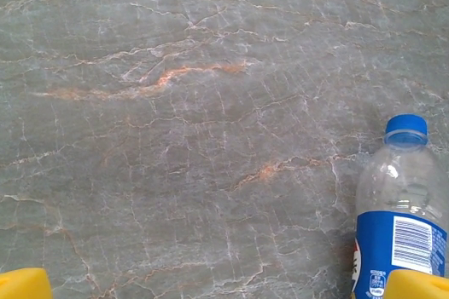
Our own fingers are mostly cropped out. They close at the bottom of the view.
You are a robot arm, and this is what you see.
Looking down the gripper's axis, how far ahead of the tips is the bottle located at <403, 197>? A rough figure will do. -> 13 centimeters
How far do the arm's fingertips sit from the white printed label located at <413, 241>? A rough figure will do. -> 18 centimeters
Align with the bottle: left or right? -> right
